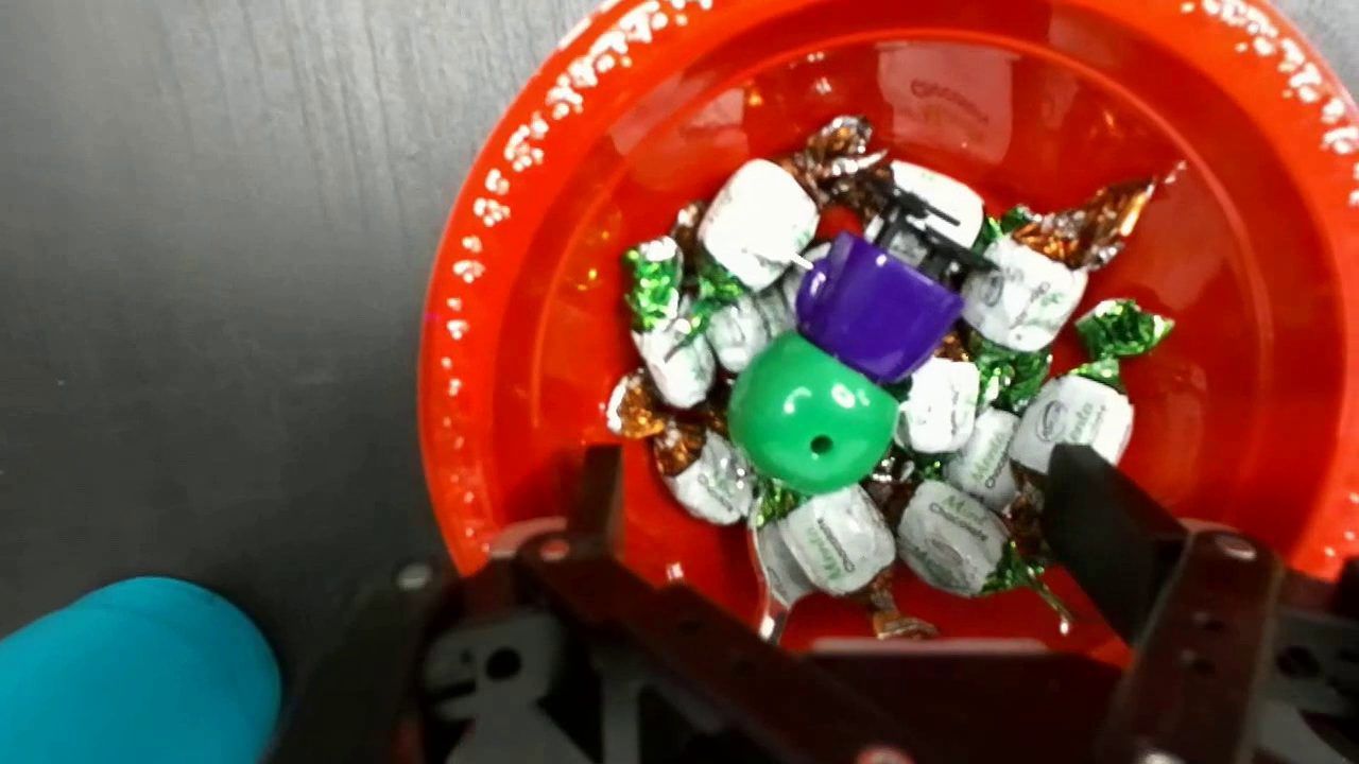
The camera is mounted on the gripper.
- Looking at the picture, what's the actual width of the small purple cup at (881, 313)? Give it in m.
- Approx. 0.029 m.
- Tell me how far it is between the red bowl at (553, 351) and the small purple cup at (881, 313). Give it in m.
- Approx. 0.064 m.
